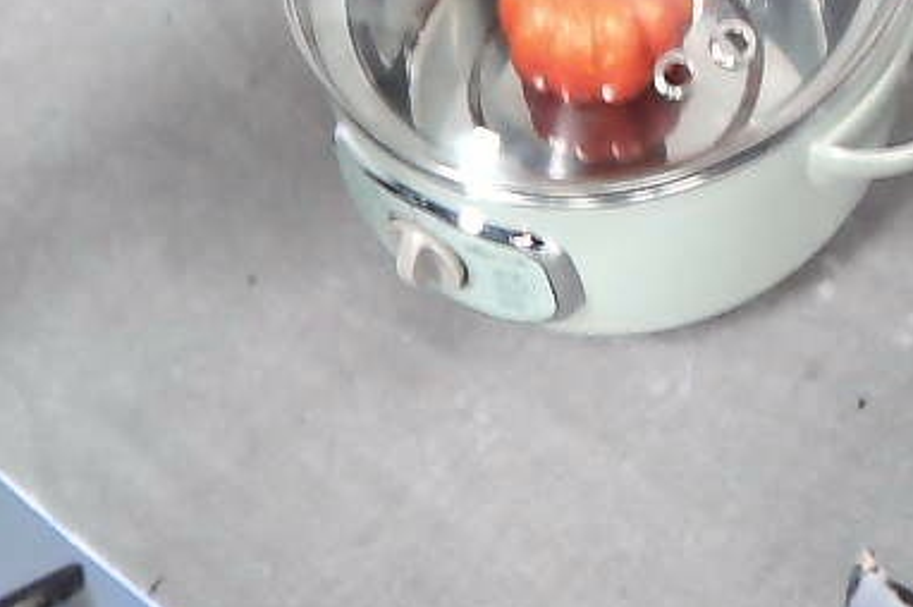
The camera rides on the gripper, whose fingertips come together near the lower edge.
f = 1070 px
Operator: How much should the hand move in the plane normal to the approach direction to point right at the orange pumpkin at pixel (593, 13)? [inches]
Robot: right 2.0 in, then up 2.2 in
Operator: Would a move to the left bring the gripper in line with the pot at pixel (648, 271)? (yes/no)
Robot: no
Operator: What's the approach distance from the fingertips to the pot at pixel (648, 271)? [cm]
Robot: 29.2 cm
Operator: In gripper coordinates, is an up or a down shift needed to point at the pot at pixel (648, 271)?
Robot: down
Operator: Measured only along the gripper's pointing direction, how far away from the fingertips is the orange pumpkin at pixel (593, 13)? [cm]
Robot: 35.3 cm
